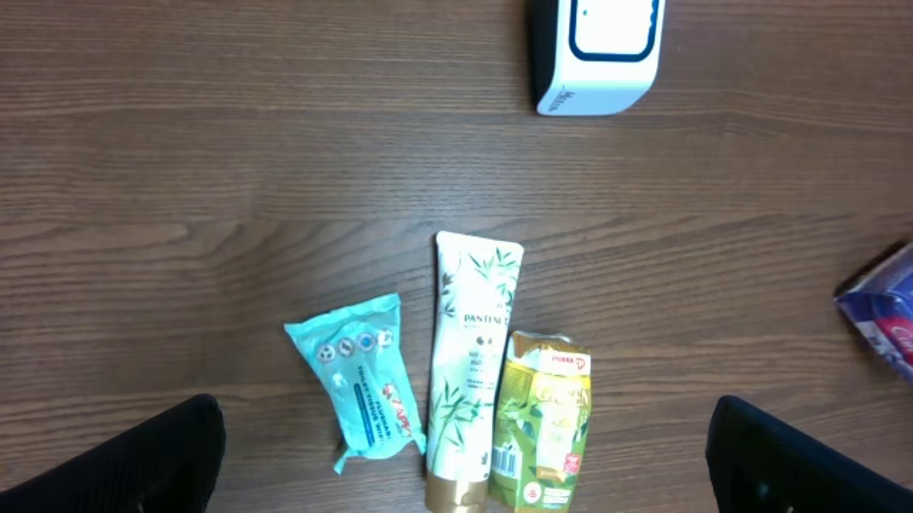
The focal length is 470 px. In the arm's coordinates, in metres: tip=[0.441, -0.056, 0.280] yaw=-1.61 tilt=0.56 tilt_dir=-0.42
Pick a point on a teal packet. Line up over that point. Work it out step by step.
Teal packet: pixel (347, 341)
Spot straight below the gripper: (377, 321)
Gap right in the image ≈ -0.021 m
Gap up in the image ≈ -0.014 m
Image right, in the arm's axes = (cos(yaw), sin(yaw)) = (cos(-1.61), sin(-1.61)) = (-0.039, -0.999)
Image up, in the arm's axes = (-sin(yaw), cos(yaw)) = (0.999, -0.039)
Move = gap right × image right + gap up × image up = -0.021 × (-0.039, -0.999) + (-0.014) × (0.999, -0.039) = (-0.013, 0.022) m
New position = tip + move = (0.441, -0.056) + (-0.013, 0.022) = (0.428, -0.034) m
Distance to move = √((-0.013)² + 0.022²) = 0.026 m
Already lined up (within 0.02 m)? 0.026 ≥ 0.02, so no
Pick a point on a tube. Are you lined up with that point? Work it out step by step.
Tube: pixel (477, 261)
Spot straight below the gripper: (377, 321)
Gap right in the image ≈ 0.079 m
Gap up in the image ≈ 0.048 m
Image right, in the arm's axes = (cos(yaw), sin(yaw)) = (cos(-1.61), sin(-1.61)) = (-0.039, -0.999)
Image up, in the arm's axes = (-sin(yaw), cos(yaw)) = (0.999, -0.039)
Move = gap right × image right + gap up × image up = 0.079 × (-0.039, -0.999) + 0.048 × (0.999, -0.039) = (0.045, -0.081) m
New position = tip + move = (0.441, -0.056) + (0.045, -0.081) = (0.486, -0.137) m
Distance to move = √(0.045² + (-0.081)²) = 0.093 m
Lined up (within 0.02 m)? 0.093 ≥ 0.02, so no
